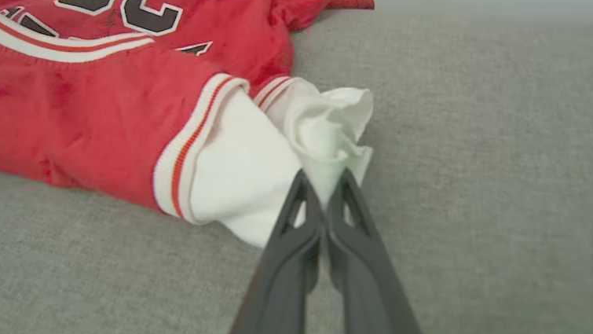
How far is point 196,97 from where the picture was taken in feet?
0.547

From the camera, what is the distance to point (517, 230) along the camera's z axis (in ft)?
0.527

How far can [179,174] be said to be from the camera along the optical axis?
0.510ft

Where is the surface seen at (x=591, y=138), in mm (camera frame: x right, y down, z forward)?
(151, -14, 185)

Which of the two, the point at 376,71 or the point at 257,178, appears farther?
the point at 376,71

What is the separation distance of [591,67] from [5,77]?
13.35 inches

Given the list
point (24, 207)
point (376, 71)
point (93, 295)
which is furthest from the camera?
point (376, 71)

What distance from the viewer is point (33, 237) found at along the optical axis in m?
0.186

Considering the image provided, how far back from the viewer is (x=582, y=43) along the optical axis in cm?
23.5

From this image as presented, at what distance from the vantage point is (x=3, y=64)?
0.715 feet

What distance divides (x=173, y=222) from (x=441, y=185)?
126 mm

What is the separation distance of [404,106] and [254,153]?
0.102m

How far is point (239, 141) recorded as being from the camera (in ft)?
0.501

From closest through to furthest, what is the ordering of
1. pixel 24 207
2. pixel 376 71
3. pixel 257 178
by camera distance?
pixel 257 178
pixel 24 207
pixel 376 71

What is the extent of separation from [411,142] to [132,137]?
132 mm

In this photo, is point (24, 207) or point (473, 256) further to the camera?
point (24, 207)

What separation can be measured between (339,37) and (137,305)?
19.8cm

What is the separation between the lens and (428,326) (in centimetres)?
14.4

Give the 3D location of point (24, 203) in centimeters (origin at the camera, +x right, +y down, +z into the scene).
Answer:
(-13.7, 1.8, 19.8)

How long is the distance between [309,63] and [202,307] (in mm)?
156

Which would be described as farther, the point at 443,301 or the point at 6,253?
the point at 6,253

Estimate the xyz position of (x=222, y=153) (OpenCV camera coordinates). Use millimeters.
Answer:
(-29, -6, 153)

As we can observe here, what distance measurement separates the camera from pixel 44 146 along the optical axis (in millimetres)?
197
